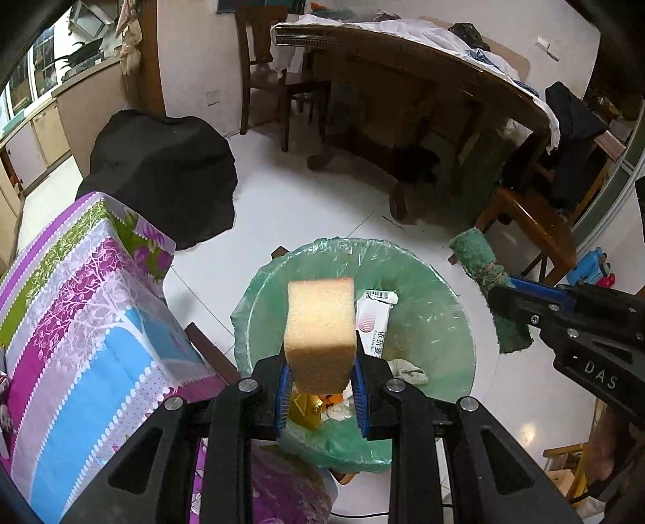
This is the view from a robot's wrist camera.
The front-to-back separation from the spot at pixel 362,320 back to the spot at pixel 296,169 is 88 centimetres.
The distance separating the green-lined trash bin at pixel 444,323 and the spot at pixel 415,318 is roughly 4 centimetres.
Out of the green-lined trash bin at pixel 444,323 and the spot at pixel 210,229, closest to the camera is the green-lined trash bin at pixel 444,323.
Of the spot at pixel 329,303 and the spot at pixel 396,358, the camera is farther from the spot at pixel 396,358.
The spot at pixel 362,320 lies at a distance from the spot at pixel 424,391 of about 12 centimetres.
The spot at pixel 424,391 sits 25 centimetres from the camera.
